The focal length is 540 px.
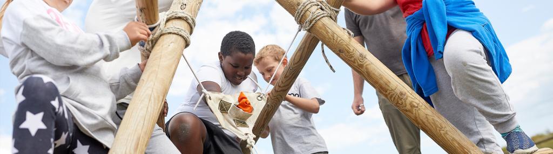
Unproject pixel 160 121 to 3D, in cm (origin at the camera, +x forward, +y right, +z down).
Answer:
(266, -57, 22)

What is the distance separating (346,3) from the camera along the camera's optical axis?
2857 mm

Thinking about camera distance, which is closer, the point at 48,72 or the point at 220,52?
the point at 48,72

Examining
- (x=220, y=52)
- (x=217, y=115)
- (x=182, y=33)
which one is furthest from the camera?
(x=220, y=52)

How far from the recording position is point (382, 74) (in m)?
2.55

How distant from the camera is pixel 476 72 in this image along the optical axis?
2311 mm

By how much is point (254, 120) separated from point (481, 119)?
118 cm

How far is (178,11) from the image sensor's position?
2.33m

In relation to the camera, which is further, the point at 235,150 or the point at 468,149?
the point at 235,150

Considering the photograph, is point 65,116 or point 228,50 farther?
point 228,50

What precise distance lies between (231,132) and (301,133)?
582 mm

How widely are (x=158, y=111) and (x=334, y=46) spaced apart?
42.1 inches

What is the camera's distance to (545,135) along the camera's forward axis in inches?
153

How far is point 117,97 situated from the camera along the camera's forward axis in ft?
7.25

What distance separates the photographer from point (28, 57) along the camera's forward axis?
177 cm

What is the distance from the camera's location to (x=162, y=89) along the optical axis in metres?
1.94

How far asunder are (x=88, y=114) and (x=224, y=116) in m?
1.04

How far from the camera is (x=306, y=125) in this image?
3.49 meters

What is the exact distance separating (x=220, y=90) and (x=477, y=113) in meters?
1.33

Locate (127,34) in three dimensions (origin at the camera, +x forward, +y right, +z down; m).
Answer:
(1.91, -0.53, -0.15)

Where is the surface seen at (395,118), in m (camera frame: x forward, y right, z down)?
(3.71, 0.82, 0.29)

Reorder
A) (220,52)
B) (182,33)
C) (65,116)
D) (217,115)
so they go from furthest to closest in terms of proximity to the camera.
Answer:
1. (220,52)
2. (217,115)
3. (182,33)
4. (65,116)

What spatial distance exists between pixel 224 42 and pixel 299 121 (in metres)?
0.73
